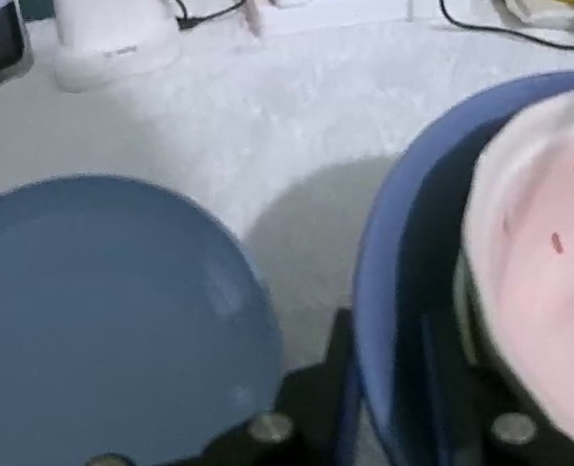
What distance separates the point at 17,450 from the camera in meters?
0.183

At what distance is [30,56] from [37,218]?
22.6 cm

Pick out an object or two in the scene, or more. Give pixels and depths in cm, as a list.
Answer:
- light blue plate [63, 370]: 20.7 cm
- dark blue plate [395, 239]: 12.0 cm

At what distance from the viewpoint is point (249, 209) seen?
0.912 ft

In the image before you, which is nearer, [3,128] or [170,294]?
[170,294]

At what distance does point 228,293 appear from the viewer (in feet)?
0.682

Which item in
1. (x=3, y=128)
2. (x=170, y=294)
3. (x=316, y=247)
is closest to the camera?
(x=170, y=294)

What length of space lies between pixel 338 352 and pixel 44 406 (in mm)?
154

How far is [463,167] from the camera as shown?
0.463ft

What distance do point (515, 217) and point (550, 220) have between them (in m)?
0.019

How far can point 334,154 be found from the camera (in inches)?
11.97

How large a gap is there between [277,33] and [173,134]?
13.5cm

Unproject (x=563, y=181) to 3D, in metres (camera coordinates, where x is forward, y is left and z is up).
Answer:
(0.143, -0.082, 0.015)

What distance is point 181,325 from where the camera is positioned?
0.215m

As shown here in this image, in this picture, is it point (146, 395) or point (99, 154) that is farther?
point (99, 154)

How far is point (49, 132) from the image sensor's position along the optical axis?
0.333 metres

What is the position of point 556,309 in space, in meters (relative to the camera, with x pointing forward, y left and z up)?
(0.149, -0.081, -0.025)

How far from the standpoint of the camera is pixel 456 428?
7.7 cm
